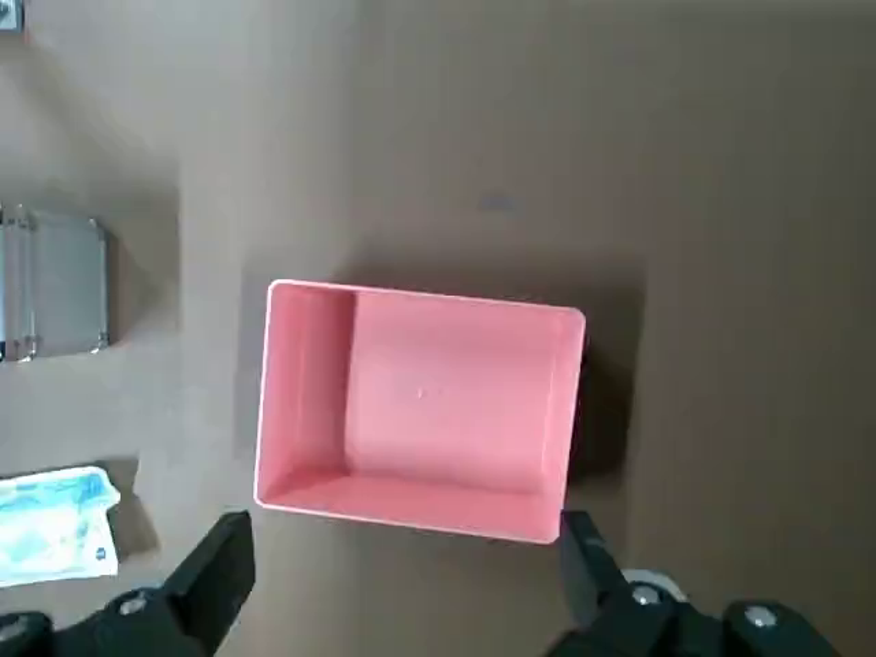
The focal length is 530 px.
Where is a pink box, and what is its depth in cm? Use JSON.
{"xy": [411, 503], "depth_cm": 58.0}
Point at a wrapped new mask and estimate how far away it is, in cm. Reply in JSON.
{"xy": [48, 527], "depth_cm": 66.1}
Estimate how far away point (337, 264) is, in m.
0.632
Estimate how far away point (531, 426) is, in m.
0.627
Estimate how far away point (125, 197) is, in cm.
64.6
